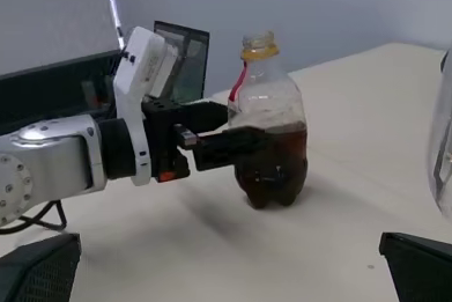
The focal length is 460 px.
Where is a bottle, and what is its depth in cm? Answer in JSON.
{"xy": [266, 103], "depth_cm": 38.6}
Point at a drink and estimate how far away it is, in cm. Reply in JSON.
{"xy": [272, 175], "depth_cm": 40.7}
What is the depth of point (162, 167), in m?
0.387
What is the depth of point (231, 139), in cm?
37.5
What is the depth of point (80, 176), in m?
0.365
